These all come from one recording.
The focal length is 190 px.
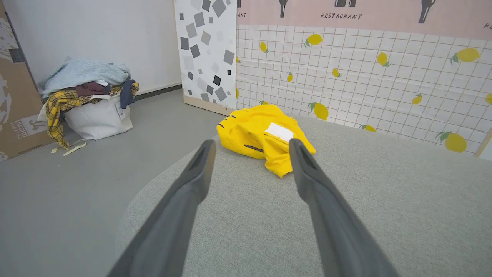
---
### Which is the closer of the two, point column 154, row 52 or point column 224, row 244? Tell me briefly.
Point column 224, row 244, it seems.

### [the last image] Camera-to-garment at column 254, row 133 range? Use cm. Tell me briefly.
About 35.5cm from the camera.

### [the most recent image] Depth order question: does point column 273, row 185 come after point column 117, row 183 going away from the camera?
no

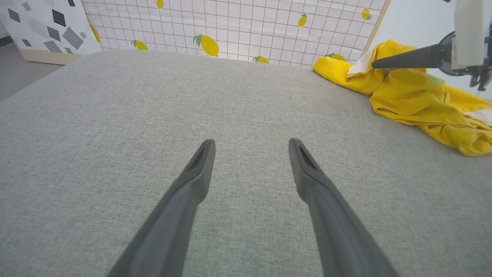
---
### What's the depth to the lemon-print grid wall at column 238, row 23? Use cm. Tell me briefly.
Roughly 78.7cm from the viewpoint.

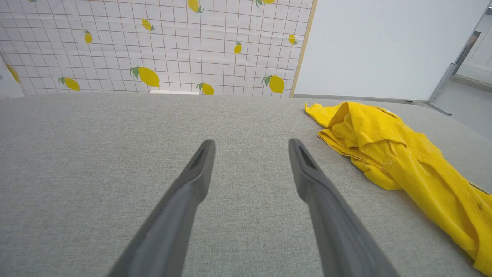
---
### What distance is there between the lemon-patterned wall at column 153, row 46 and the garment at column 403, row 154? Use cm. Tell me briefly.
approx 87.6cm

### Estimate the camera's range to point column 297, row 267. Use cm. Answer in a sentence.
I'd estimate 14.9cm.

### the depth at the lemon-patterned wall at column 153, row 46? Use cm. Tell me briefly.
Roughly 77.2cm.

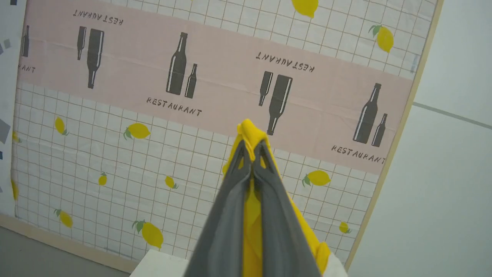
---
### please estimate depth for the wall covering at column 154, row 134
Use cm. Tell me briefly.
Somewhere near 60.1cm.

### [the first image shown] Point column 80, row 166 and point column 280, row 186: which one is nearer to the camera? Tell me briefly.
point column 280, row 186

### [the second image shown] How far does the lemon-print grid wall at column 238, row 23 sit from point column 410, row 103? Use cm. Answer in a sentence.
They're about 72.9cm apart.

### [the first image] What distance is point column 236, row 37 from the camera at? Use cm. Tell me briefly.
113.2cm or so.

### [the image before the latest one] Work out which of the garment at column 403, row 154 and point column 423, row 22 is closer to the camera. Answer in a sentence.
That would be the garment at column 403, row 154.

